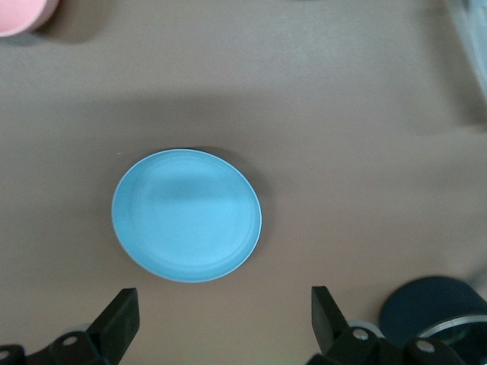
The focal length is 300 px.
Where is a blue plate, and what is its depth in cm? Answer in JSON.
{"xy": [186, 216], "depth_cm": 41.2}
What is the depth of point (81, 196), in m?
0.405
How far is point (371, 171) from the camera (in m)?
0.385
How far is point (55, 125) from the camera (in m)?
0.371
